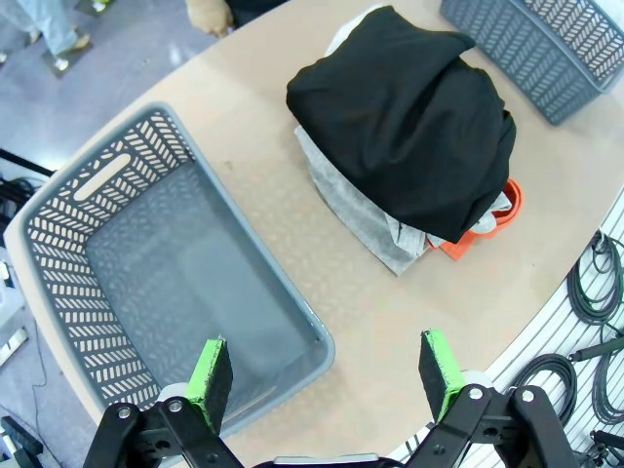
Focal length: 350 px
the point at 190,329 vs the black bottoms at pixel 409,128, which is further away
(a) the point at 190,329 (b) the black bottoms at pixel 409,128
a
Between the point at 232,190 and the point at 214,23, what's closest to the camera?
(a) the point at 232,190 (b) the point at 214,23
a
Estimate the camera's range to the point at 311,364.
(a) 303 mm (b) 74 mm (c) 150 mm
a
What distance is the point at 330,315 from the camera at?
(a) 401 mm (b) 743 mm
a
Distance of the point at 329,167 from the lens?
(a) 409 mm (b) 630 mm (c) 968 mm
a
Find the distance between the point at 495,163 and the camera.
(a) 298 mm (b) 159 mm
a
